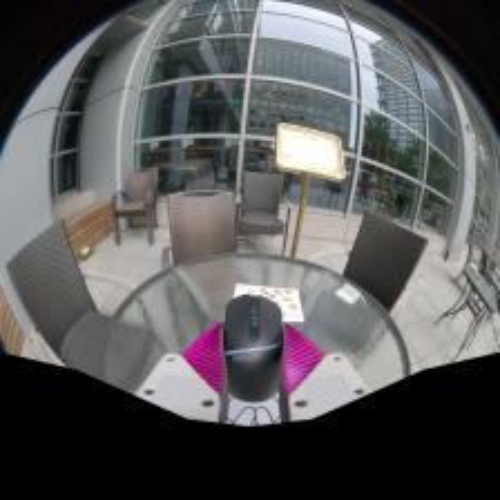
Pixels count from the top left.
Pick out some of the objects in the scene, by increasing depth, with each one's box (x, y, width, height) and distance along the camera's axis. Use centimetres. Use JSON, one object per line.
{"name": "white printed paper", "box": [234, 283, 70, 38], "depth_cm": 61.7}
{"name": "white printed paper", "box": [283, 134, 54, 36], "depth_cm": 100.9}
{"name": "gold sign stand", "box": [275, 123, 71, 134], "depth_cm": 101.1}
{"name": "wicker chair", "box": [344, 212, 85, 98], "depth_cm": 104.7}
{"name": "wicker chair", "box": [163, 192, 74, 76], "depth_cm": 136.4}
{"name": "yellow-green object", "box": [80, 246, 14, 15], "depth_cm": 190.7}
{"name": "wicker chair", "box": [239, 172, 51, 82], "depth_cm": 253.3}
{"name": "wicker chair", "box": [112, 167, 46, 79], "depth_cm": 262.4}

